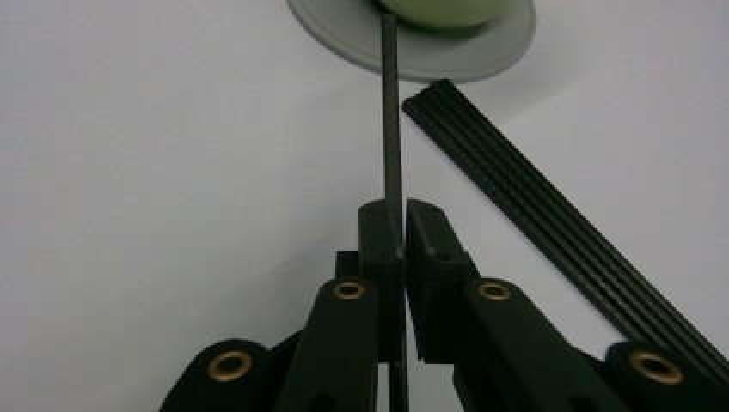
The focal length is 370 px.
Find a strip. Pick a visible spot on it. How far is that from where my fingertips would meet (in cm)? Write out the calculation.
Where the fingertips would meet: pixel (396, 231), depth ≈ 11.4 cm
Strip: pixel (580, 253), depth ≈ 16.1 cm
Ahead = object depth - fingertip depth = 16.1 - 11.4 = 4.7 cm
Right of the fingertips ≈ 8.4 cm
Down from the fingertips ≈ 1.3 cm
Total distance = √(ahead² + right² + down²) = √(4.7² + 8.4² + 1.3²) = 9.7 cm
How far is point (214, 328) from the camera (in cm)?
13.1
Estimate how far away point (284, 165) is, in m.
0.165
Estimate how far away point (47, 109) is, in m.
0.162
